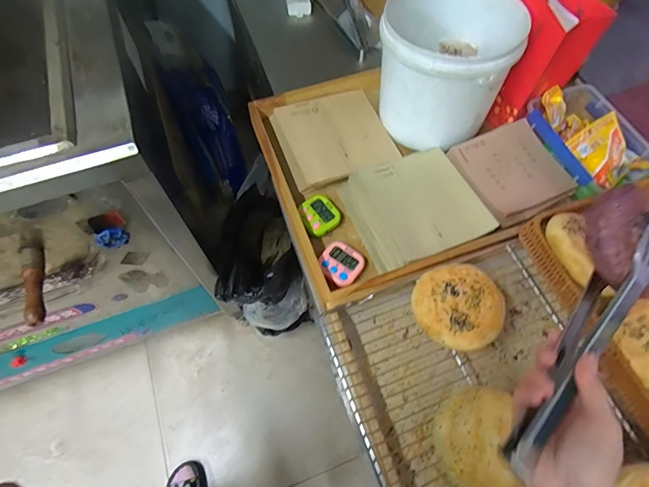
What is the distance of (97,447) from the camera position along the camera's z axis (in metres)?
1.233

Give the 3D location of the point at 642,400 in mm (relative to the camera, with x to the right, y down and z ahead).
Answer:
(360, 178, 445)

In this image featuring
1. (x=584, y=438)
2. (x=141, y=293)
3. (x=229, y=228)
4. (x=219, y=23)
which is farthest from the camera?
(x=219, y=23)

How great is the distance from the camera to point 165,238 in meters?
0.828

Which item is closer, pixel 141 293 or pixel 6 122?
pixel 6 122

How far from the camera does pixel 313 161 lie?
681 mm

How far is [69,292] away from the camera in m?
0.866

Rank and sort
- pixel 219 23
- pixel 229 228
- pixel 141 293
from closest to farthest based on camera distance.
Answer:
pixel 141 293 < pixel 229 228 < pixel 219 23

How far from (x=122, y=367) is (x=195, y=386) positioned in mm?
257

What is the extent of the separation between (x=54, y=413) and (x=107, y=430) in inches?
7.82

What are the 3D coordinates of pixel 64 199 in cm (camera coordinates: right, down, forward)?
(-41.0, -6.9, 61.9)

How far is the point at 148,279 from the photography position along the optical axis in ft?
3.075

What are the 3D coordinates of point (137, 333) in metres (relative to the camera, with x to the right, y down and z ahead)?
(-0.563, 0.272, 1.180)

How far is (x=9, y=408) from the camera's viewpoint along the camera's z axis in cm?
128.0

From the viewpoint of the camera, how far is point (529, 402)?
32.2cm

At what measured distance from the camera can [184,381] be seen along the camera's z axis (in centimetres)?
131.0

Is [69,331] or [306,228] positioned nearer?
[306,228]

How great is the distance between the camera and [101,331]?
1.077 meters

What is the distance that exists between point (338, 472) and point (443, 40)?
3.777ft

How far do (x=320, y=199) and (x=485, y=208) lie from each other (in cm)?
26.1

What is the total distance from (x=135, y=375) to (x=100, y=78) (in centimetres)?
102.0

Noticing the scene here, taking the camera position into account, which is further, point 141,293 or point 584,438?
point 141,293

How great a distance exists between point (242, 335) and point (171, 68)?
0.859 meters
